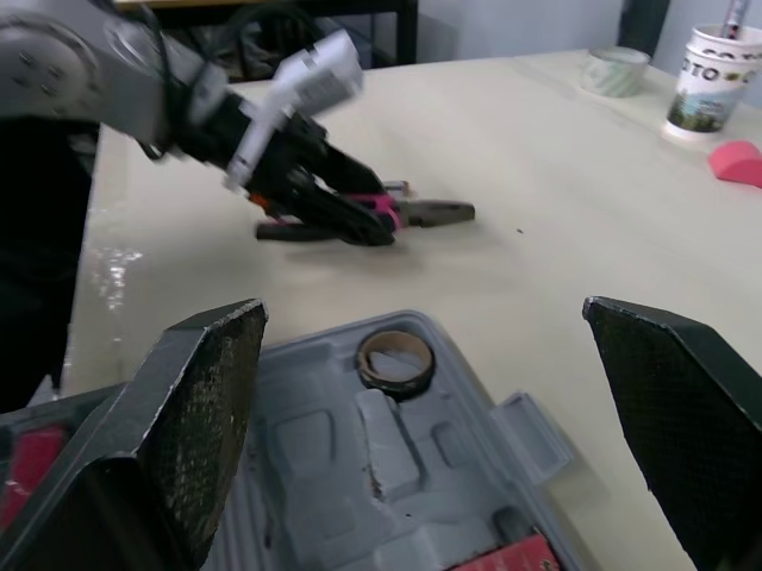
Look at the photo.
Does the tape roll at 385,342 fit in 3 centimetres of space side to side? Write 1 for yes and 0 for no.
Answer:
0
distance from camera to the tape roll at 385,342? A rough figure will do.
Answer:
approximately 27 centimetres
